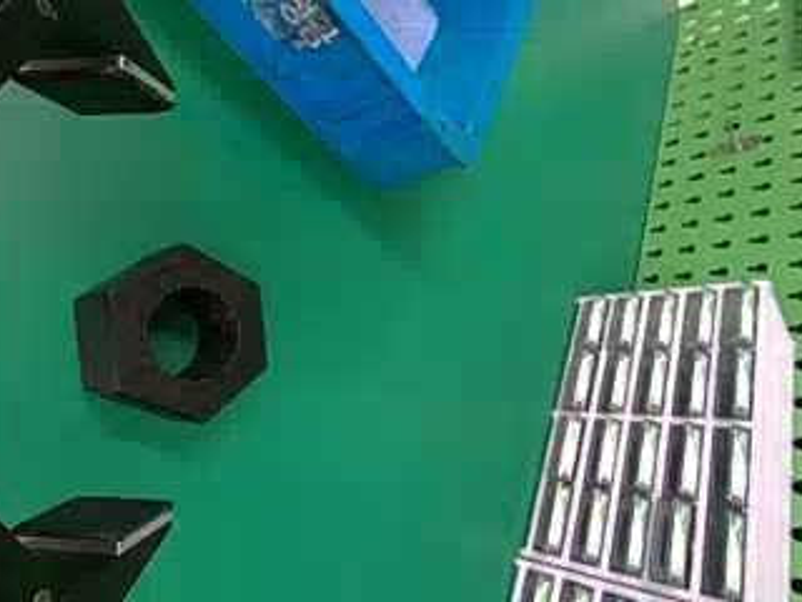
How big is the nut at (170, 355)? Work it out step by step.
True size ≈ 9.0 cm
Endpoints: (170, 247), (170, 417)
Size in pixels = 417 − 247 = 170 px
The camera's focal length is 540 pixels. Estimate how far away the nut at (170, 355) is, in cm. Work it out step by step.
Distance = focal length × true size ÷ size in pixels = 540 × 9.0 ÷ 170 = 28.6 cm
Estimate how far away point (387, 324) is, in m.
0.460
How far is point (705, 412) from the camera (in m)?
0.537
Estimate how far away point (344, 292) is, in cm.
42.9
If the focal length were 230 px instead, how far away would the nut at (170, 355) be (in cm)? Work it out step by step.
Distance = focal length × true size ÷ size in pixels = 230 × 9.0 ÷ 170 = 12.2 cm
